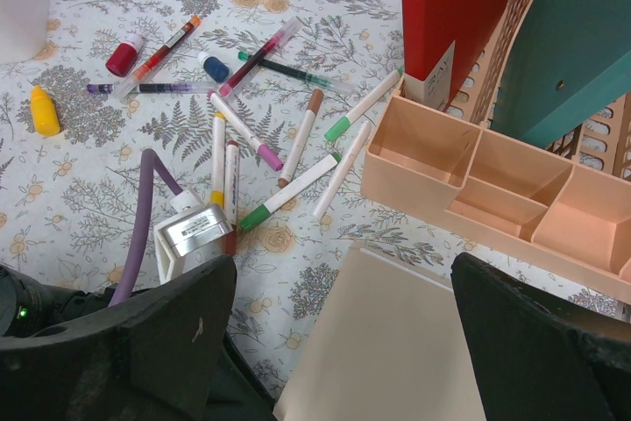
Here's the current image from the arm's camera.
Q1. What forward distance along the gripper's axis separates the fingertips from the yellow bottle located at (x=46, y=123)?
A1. Around 24.4 cm.

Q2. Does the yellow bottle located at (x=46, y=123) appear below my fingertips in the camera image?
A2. No.

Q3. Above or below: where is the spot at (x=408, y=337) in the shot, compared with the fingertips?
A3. Below.

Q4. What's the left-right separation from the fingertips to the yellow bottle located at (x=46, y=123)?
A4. 31.4 cm left.

